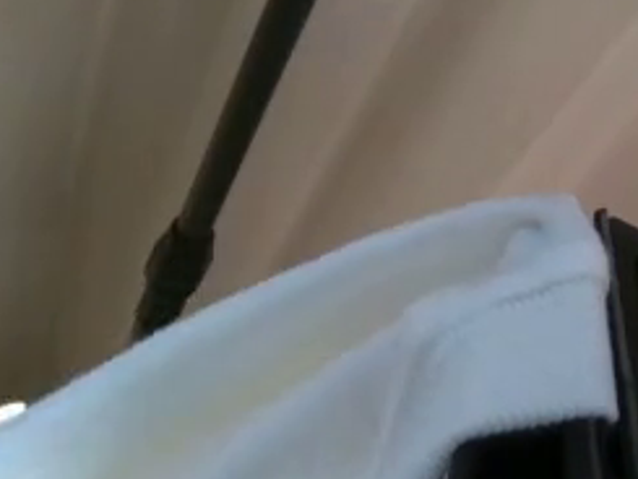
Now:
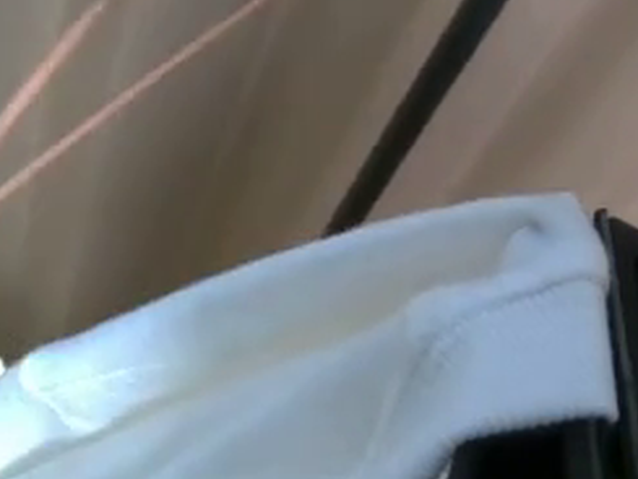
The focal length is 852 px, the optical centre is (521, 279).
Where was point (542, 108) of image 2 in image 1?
[434, 35]
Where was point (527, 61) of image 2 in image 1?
out of view
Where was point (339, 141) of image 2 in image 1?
[211, 97]
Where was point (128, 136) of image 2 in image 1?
out of view
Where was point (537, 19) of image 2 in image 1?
out of view
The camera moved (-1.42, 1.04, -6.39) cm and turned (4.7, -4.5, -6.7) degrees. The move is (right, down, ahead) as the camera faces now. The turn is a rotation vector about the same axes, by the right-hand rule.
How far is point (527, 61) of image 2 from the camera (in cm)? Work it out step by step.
In image 1: out of view, so can't triangulate
Depth ~ 68.0 cm
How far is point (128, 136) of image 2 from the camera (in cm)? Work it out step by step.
In image 1: out of view, so can't triangulate
Depth ~ 83.2 cm
